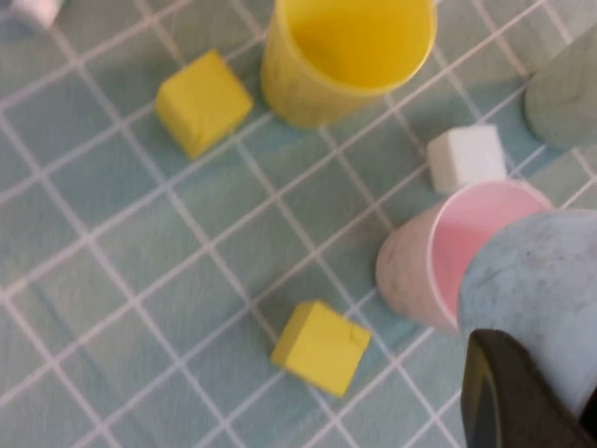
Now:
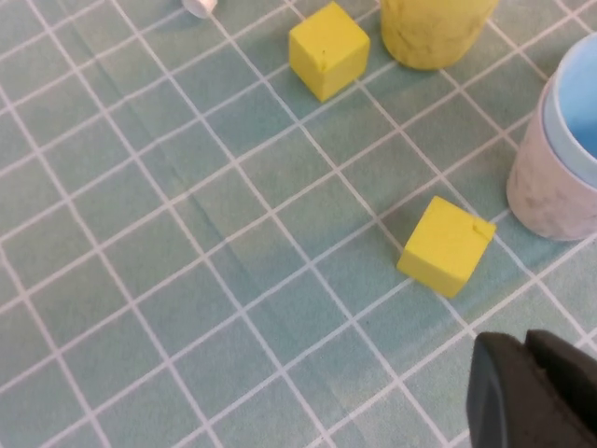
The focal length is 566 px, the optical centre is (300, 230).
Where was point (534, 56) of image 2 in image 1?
[408, 116]
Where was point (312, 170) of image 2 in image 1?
[182, 245]
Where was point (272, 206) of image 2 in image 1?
[135, 293]
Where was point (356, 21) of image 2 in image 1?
[230, 55]
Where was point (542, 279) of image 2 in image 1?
[401, 362]
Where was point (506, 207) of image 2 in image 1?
[374, 285]
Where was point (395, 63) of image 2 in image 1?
[274, 114]
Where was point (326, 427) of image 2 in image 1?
out of view
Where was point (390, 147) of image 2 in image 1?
[266, 220]
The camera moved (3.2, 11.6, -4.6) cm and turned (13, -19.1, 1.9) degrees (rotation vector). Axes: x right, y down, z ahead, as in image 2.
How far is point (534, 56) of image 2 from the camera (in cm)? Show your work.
In image 1: (408, 116)
Lens distortion: small
Corrected for the turn = (408, 116) rotated by (-13, 19.1, -1.9) degrees = (619, 234)
Shift in y = 234 - 56 = 178 px
Pixels from centre = 234 - 230 = 4 px
Depth = (focal length * move down - pixels from centre * move ahead) / shift = (566 * 11.6 - 4 * (-4.6)) / 178 = (6565.6 - (-18.4)) / 178 = 6584 / 178 = 37.0 cm
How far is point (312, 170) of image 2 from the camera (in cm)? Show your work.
In image 1: (182, 245)
Lens distortion: small
Corrected for the turn = (182, 245) rotated by (-13, 19.1, -1.9) degrees = (376, 378)
Shift in y = 378 - 170 = 208 px
Pixels from centre = 378 - 230 = 148 px
Depth = (focal length * move down - pixels from centre * move ahead) / shift = (566 * 11.6 - 148 * (-4.6)) / 208 = (6565.6 - (-680.8)) / 208 = 7246.4 / 208 = 34.8 cm
